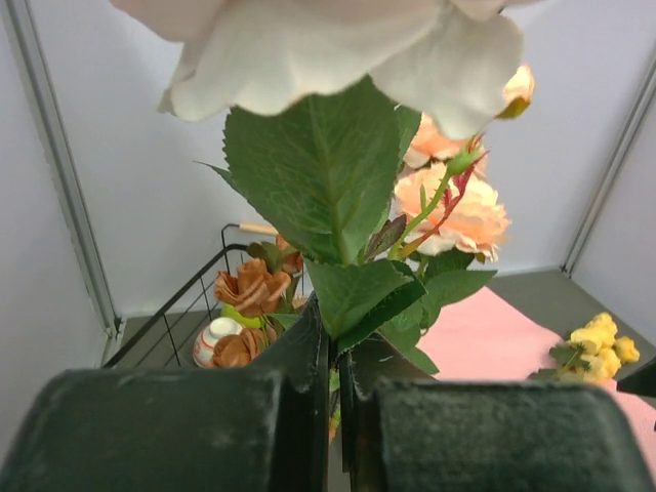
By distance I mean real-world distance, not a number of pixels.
distance from the spot at pixel (275, 132) to the spot at pixel (250, 120) is roughly 0.6 cm
distance from the spot at pixel (81, 39) to the spot at pixel (508, 252) is roughly 103.8 cm
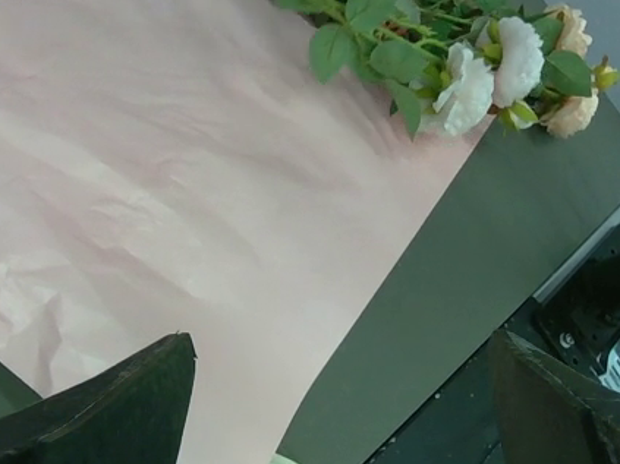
distance from the spot at pixel (311, 334) to the spot at pixel (101, 419) is roughly 30.6 cm
distance from the spot at pixel (141, 460) to the spot at pixel (173, 221) is roughly 27.8 cm
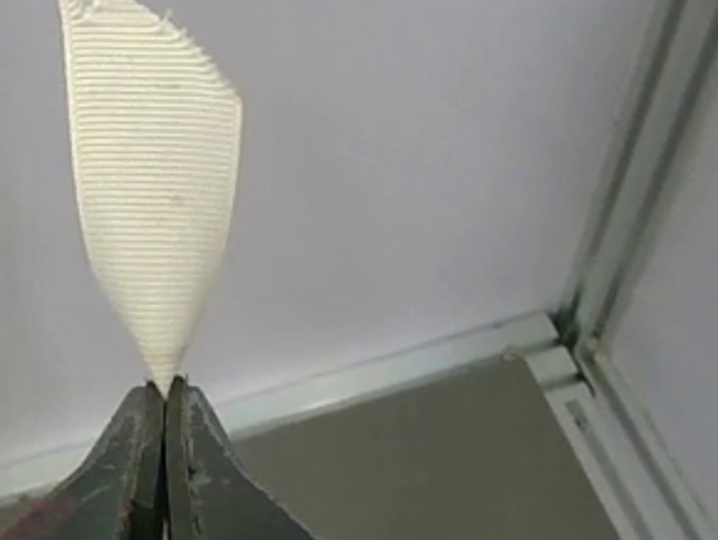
distance from the spot at pixel (417, 486) to the spot at pixel (214, 454) is roughly 53.2 cm
distance from the spot at pixel (548, 494) to the spot at pixel (362, 400) is roughly 12.9 cm
